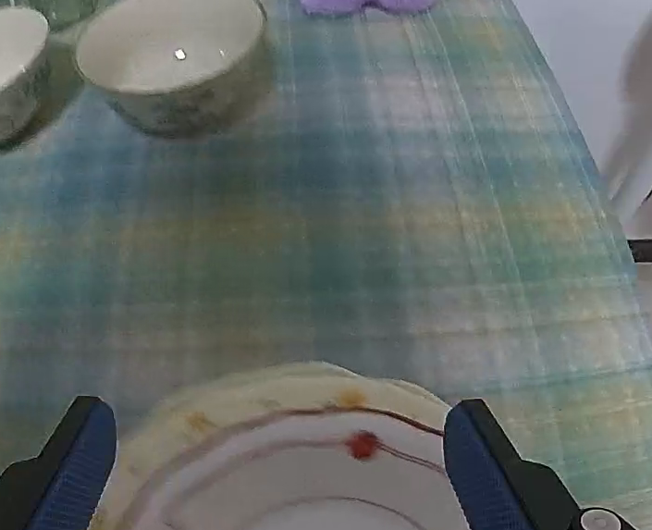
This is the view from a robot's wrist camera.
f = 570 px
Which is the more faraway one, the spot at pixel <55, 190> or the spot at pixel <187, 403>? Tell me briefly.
The spot at pixel <55, 190>, by depth.
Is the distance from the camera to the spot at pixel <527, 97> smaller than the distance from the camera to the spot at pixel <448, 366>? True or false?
False
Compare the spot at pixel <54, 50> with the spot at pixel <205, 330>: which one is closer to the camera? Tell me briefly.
Pretty sure it's the spot at pixel <205, 330>.
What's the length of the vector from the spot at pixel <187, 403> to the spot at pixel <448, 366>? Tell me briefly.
~13.4 cm
